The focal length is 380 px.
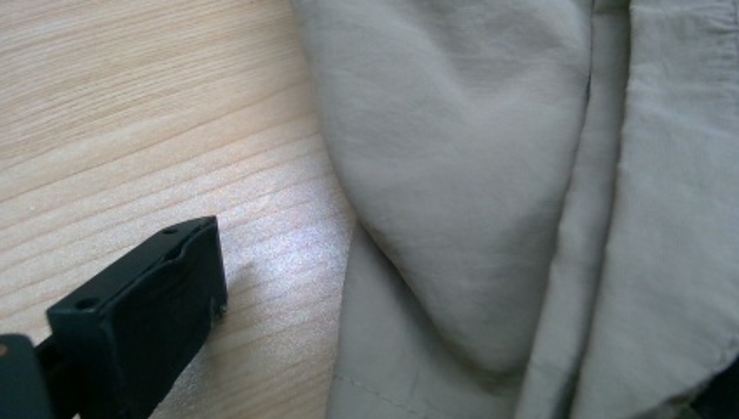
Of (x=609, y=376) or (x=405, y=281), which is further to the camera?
(x=405, y=281)

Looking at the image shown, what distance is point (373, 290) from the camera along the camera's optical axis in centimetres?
9.0

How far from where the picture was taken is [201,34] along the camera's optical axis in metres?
0.141

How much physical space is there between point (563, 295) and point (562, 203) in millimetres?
25

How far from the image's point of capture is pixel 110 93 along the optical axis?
127mm

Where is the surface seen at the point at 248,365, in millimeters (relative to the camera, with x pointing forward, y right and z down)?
(90, -29, 37)

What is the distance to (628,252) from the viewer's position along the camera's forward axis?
76 mm

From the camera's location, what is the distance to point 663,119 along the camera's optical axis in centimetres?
8.9

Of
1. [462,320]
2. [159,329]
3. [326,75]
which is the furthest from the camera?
[326,75]

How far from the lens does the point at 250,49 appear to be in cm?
13.7

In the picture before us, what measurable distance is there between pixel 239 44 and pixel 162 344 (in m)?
0.113

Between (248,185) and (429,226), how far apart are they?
0.181 feet

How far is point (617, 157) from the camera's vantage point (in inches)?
3.68

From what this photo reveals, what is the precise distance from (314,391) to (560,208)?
0.074 metres

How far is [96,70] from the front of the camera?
0.132 metres

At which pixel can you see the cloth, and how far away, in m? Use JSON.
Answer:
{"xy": [487, 175], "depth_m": 0.097}

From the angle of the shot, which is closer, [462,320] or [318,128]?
[462,320]

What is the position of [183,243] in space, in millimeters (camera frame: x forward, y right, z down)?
(71, -35, 6)
